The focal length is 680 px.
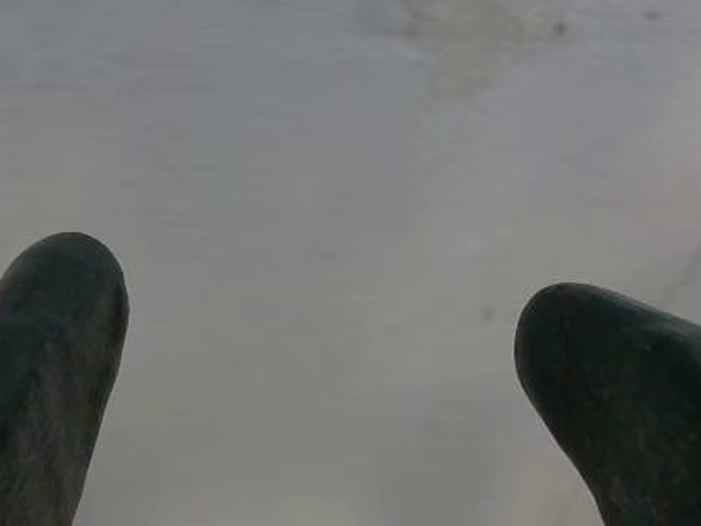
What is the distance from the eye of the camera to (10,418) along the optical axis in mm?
60

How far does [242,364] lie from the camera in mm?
401

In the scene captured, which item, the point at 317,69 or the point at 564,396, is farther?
the point at 317,69

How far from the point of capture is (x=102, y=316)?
8.8 centimetres

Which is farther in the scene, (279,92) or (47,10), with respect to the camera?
(279,92)

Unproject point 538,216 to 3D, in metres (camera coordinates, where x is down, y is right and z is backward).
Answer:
(-0.028, 0.113, -0.424)

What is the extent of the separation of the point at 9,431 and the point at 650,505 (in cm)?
6.7

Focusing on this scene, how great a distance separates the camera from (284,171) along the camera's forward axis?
1.121 feet

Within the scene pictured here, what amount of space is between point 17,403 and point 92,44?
248 millimetres

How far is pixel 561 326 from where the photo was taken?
97 millimetres

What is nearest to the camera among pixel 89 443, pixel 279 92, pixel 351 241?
pixel 89 443

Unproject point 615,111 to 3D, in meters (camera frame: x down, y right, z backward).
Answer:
(-0.086, 0.149, -0.400)

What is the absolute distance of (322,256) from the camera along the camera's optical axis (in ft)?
1.245

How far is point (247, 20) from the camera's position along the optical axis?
0.960ft

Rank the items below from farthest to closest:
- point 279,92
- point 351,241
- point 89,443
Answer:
point 351,241 → point 279,92 → point 89,443

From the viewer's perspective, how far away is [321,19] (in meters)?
0.305

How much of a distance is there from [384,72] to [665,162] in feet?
0.689

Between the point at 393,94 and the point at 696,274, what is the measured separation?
0.307 metres

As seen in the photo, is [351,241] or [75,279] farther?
[351,241]

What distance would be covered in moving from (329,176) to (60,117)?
0.134 m

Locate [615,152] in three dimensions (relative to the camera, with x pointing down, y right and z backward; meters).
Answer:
(-0.065, 0.156, -0.419)

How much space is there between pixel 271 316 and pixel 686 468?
32.7 centimetres

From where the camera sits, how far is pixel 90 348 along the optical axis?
0.082m
